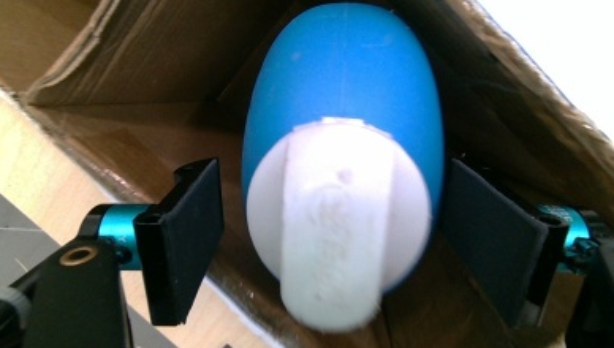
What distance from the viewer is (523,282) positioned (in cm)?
7.3

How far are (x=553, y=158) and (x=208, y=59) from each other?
0.158 metres

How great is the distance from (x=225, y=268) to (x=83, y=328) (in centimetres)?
4.2

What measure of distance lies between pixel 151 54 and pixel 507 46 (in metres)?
0.115

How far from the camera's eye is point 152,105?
15.8 cm

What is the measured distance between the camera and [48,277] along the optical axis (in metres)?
0.059

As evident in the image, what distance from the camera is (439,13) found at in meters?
0.090

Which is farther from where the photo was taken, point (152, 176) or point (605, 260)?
point (152, 176)

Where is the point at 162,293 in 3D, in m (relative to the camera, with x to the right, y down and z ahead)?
(-0.031, 0.026, 0.073)

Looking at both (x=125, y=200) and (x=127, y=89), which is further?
(x=127, y=89)

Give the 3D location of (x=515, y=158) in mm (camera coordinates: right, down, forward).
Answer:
(77, -6, 128)

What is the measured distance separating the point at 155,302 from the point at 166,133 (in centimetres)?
9.0

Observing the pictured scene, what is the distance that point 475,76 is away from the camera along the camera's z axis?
0.103 m

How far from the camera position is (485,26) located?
0.262ft

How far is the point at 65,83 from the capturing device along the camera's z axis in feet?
0.310

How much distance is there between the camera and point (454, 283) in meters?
0.149

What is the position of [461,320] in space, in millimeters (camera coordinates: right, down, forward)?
(59, 56, 131)

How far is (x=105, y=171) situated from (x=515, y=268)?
10.8 centimetres

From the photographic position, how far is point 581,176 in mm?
83

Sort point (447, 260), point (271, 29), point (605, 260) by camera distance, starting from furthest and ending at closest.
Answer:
point (271, 29) → point (447, 260) → point (605, 260)

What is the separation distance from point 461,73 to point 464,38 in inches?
0.96

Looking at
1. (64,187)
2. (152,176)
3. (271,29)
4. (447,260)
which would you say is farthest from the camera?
(64,187)

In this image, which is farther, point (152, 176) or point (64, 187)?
point (64, 187)
